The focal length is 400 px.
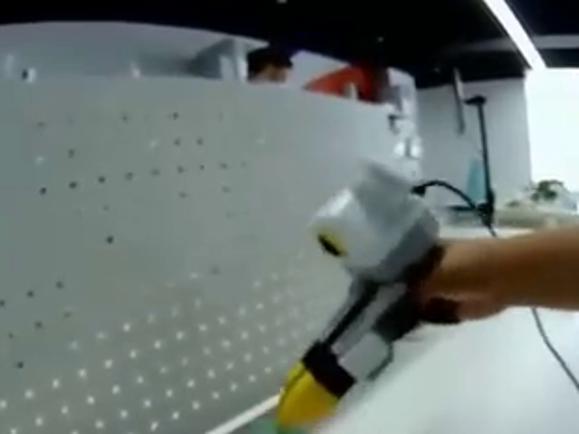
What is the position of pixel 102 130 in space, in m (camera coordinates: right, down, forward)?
(-0.156, -0.081, 0.310)

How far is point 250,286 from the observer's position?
1.380 ft

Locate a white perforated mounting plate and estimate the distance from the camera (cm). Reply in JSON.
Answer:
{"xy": [70, 288], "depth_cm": 28.7}

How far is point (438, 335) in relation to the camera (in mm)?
596

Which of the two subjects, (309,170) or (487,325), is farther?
(487,325)

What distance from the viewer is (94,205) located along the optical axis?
1.003 ft

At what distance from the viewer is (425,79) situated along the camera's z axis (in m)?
5.108

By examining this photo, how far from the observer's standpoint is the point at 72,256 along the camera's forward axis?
29.0cm

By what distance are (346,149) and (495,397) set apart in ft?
1.215

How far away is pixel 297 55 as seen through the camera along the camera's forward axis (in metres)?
3.982

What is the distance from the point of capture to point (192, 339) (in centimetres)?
36.6

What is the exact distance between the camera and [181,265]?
0.363m

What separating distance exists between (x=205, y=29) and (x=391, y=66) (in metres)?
2.655

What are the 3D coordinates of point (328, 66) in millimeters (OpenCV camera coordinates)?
(407, -1703, 4250)

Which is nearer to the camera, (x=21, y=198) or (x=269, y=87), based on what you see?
(x=21, y=198)

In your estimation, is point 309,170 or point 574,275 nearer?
point 574,275

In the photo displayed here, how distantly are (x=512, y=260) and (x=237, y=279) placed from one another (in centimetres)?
26.7

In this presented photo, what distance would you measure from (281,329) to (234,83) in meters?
0.282
